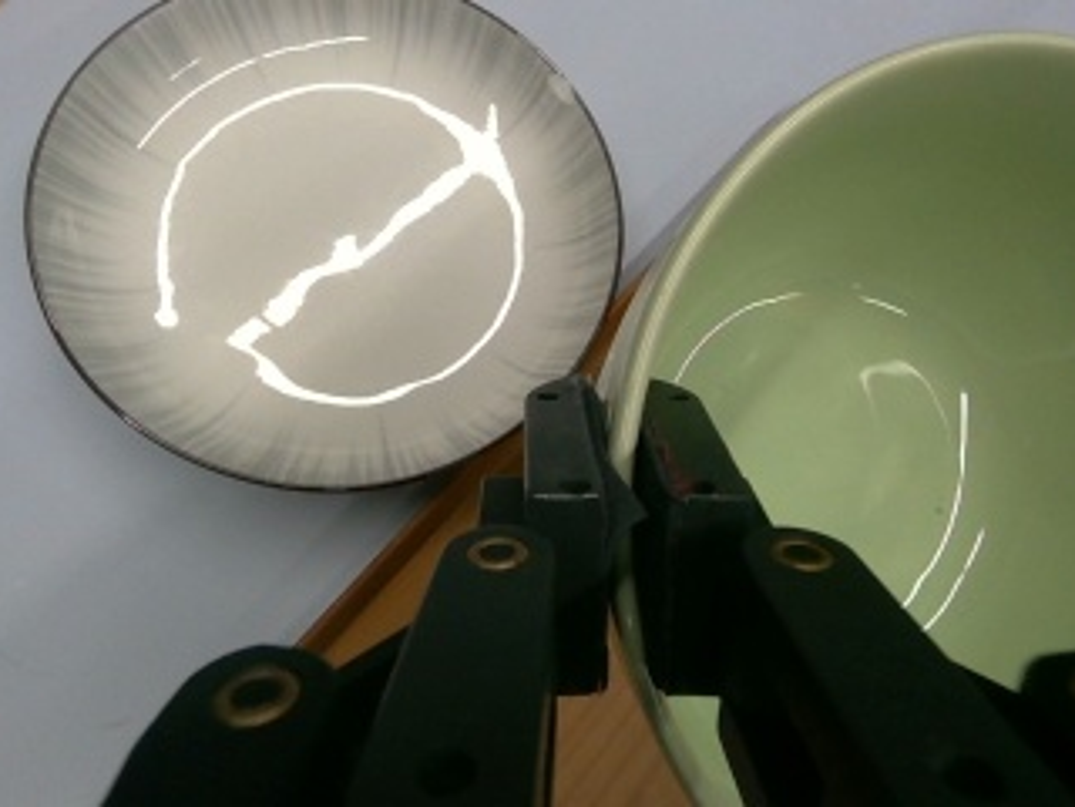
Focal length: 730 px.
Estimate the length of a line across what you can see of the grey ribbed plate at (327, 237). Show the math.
True size ≈ 17.9 cm
Edges: (28, 243), (619, 243)
Size in pixels = 619 - 28 = 591 px
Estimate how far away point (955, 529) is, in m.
0.173
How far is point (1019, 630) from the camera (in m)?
0.164
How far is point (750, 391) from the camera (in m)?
0.168
